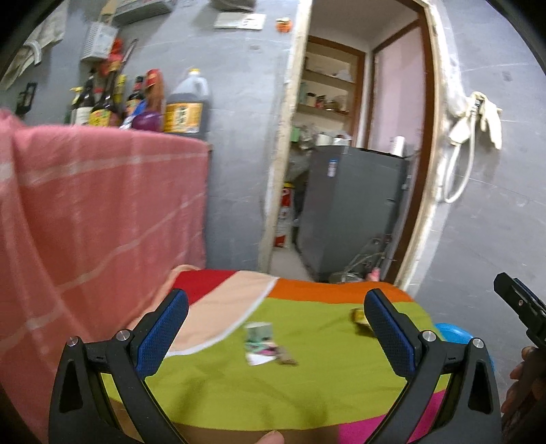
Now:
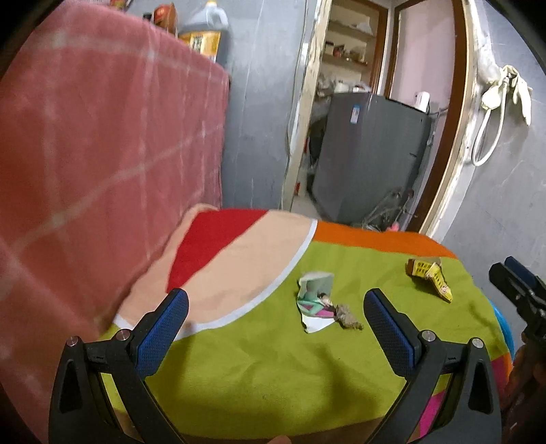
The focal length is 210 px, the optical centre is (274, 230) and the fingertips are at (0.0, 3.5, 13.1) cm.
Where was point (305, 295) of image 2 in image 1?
[250, 338]
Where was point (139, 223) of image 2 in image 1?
[134, 281]
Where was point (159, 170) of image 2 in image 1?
[148, 241]
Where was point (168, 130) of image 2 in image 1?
[154, 211]
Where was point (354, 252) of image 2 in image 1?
[301, 305]
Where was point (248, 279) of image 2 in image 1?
[210, 325]
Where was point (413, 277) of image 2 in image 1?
[355, 324]
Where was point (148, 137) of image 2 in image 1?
[138, 220]
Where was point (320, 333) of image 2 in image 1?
[261, 366]
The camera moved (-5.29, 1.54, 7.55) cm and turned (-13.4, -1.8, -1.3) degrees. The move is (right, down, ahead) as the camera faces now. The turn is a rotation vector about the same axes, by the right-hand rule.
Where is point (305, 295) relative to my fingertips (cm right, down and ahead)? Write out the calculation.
Same point in image 1: (250, 338)
Lens distortion: too large to triangulate
Depth ≈ 19.3 cm
Right of the camera ≈ 3.0 cm
Down from the camera ≈ 6.3 cm
From the fingertips = (right, down, depth) − fingertips = (3.0, 6.3, 19.3) − (0.0, 3.5, 13.1) = (3.0, 2.8, 6.2) cm
Between the fingers? no
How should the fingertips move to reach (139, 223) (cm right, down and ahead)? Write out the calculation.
Same point in image 1: (134, 281)
Lens distortion: too large to triangulate
Depth ≈ 17.8 cm
Right of the camera ≈ -13.5 cm
Down from the camera ≈ -0.6 cm
From the fingertips = (right, down, depth) − fingertips = (-13.5, -0.6, 17.8) − (0.0, 3.5, 13.1) = (-13.5, -4.1, 4.7) cm
Between the fingers? no
